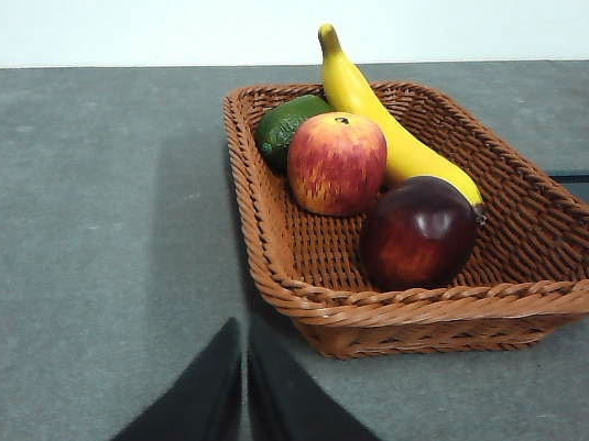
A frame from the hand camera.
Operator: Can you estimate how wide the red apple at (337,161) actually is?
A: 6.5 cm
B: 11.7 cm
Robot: A
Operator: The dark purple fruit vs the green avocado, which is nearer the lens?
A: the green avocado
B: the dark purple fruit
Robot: B
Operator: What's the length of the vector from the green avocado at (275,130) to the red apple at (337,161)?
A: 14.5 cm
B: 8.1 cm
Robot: B
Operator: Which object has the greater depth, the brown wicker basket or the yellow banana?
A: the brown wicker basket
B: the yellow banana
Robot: B
